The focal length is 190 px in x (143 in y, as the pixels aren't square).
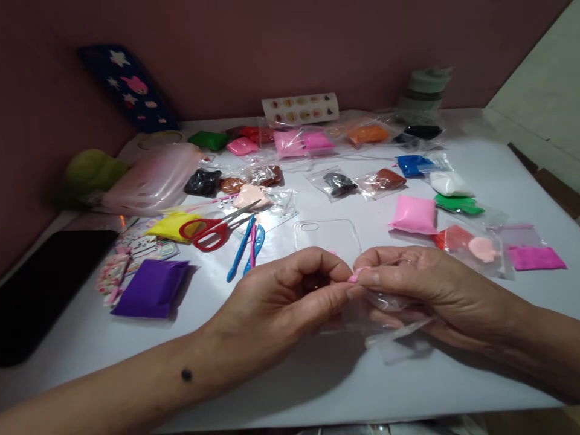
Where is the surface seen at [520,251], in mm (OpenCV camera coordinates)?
(260, 51, 178)

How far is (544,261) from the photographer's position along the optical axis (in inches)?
6.58

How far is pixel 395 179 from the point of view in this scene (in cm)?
25.5

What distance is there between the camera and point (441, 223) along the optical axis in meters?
0.217

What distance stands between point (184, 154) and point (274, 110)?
19.6 cm

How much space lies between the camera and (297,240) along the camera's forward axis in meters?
0.235

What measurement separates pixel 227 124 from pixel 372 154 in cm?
32.5

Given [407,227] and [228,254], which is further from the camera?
[228,254]

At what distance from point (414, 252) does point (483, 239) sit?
0.399 feet

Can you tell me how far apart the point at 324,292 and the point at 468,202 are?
0.842ft

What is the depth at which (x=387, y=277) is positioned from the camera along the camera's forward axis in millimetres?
113

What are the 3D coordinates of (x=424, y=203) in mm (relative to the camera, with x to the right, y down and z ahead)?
(168, -23, 215)

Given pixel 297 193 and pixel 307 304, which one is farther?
pixel 297 193

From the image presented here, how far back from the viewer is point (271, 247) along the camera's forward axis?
236mm

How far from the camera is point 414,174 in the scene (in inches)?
10.26

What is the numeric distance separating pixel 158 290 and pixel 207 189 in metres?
0.177

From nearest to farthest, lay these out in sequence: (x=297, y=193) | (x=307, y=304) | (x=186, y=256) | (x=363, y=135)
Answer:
(x=307, y=304)
(x=186, y=256)
(x=297, y=193)
(x=363, y=135)

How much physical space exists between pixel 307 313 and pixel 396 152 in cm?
35.3

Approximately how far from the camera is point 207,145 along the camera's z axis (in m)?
0.366

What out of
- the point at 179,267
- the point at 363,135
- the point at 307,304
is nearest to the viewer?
the point at 307,304

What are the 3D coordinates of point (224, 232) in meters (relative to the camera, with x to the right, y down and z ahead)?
(-0.078, 0.026, 0.254)

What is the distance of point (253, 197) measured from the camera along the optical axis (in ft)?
0.898

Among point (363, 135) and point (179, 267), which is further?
point (363, 135)
